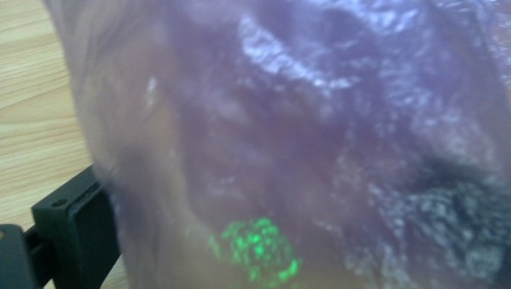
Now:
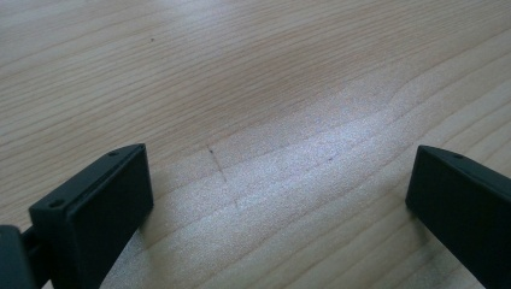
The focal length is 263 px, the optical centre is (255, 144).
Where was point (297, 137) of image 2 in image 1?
out of view
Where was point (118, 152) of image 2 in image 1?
on the gripper
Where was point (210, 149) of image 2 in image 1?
out of view
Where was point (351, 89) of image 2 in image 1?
out of view
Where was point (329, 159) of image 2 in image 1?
out of view
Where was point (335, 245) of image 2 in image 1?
out of view
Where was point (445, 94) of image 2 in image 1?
out of view
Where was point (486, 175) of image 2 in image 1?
on the gripper
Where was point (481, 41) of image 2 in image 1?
out of view
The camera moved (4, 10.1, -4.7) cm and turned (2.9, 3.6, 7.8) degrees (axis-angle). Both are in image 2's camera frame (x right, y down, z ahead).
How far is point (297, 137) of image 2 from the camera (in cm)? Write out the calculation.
Match in image 1: out of view, so can't triangulate
Estimated depth ≈ 11.1 cm
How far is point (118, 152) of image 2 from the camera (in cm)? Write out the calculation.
Match in image 1: it moves with the camera, so can't triangulate
Estimated depth ≈ 7.8 cm
